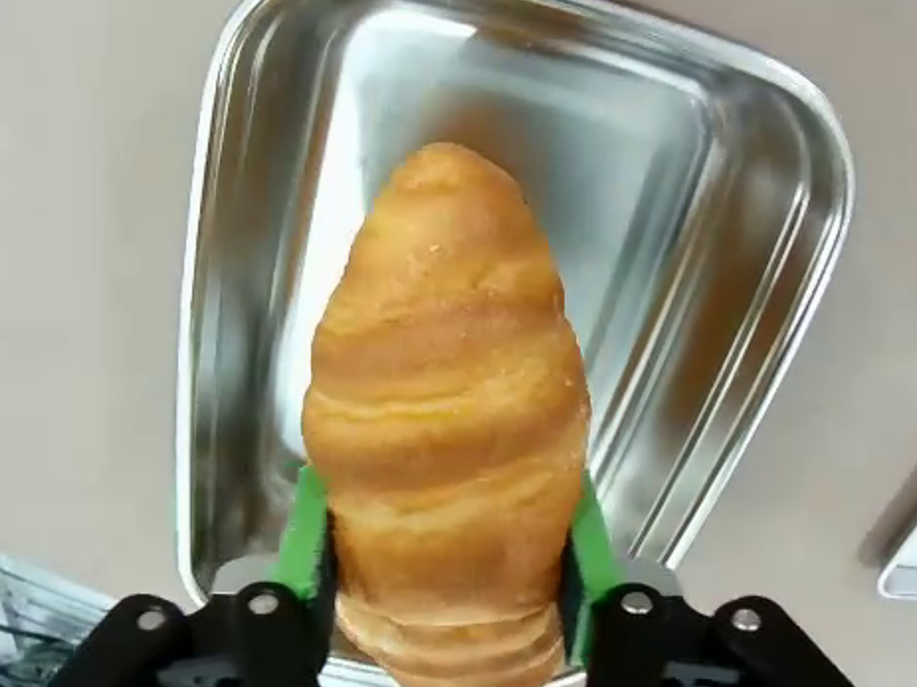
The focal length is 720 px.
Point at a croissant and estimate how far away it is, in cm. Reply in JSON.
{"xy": [444, 377], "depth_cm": 11.5}
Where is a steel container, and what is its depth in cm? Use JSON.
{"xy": [731, 198], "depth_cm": 17.3}
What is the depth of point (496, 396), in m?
0.11
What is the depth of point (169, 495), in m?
0.24
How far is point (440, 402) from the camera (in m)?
0.12
